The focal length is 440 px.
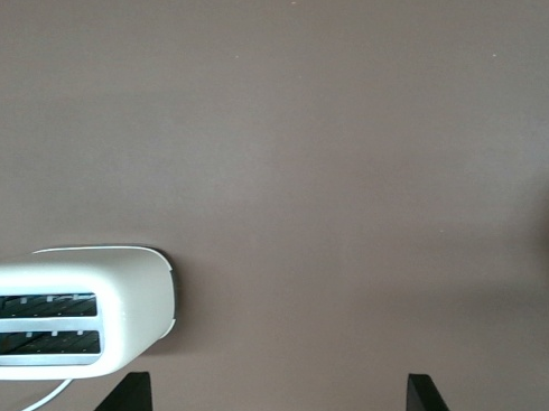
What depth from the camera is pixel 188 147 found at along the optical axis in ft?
2.01

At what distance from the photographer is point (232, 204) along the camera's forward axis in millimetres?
607

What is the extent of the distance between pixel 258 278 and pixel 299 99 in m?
0.25

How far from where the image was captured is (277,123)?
59.9 cm

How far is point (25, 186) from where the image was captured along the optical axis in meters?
0.64

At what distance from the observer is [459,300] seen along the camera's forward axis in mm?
574

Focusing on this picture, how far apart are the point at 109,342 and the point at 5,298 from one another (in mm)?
142

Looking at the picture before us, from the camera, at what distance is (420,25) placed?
0.58m

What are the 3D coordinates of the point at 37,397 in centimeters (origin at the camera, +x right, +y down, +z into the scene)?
(-34.8, 28.2, 64.2)

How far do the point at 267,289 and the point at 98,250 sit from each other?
235 mm

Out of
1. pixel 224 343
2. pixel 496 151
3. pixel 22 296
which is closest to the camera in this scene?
pixel 22 296

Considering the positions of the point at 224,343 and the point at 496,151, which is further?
the point at 224,343

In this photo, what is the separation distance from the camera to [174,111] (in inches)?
24.19

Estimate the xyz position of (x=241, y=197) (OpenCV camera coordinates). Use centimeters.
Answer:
(-4.5, -1.0, 60.6)

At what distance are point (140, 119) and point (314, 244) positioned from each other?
295 millimetres

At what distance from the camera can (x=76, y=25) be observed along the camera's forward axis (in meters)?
0.63

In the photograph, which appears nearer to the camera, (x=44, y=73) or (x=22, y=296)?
(x=22, y=296)

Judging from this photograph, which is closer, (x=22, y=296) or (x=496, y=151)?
(x=22, y=296)

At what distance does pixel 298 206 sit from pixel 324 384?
0.836 ft

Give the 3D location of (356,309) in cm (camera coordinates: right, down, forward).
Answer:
(11.5, 14.5, 59.0)

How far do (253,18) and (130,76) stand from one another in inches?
7.31

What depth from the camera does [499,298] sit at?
56.8 cm

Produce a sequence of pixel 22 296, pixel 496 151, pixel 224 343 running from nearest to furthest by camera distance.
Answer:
pixel 22 296 → pixel 496 151 → pixel 224 343
